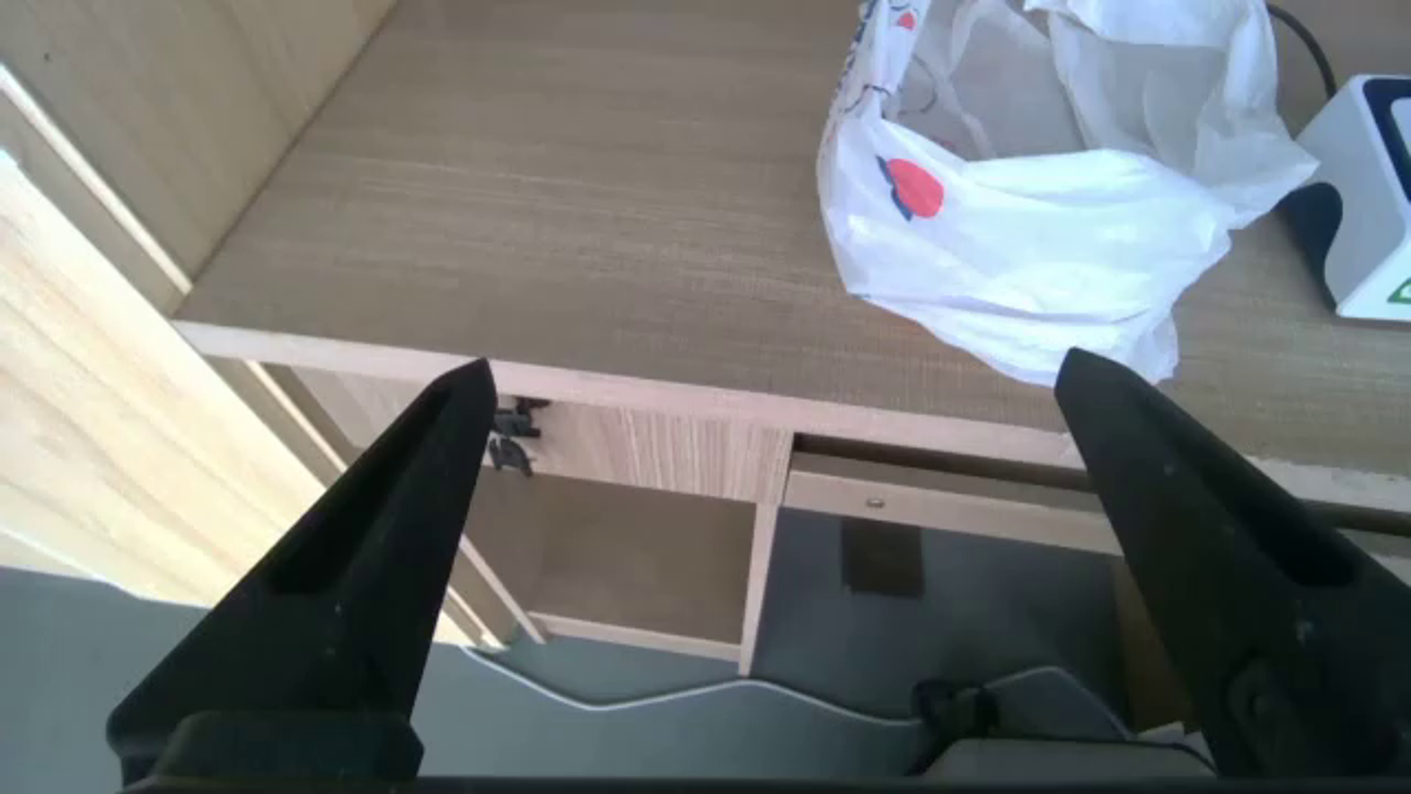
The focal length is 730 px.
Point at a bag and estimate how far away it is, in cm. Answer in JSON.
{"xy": [1070, 223], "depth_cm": 24.7}
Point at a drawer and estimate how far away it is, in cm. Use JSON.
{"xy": [605, 444], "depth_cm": 40.0}
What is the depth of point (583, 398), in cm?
33.8
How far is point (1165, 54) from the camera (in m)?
0.422
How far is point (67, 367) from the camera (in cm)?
41.3
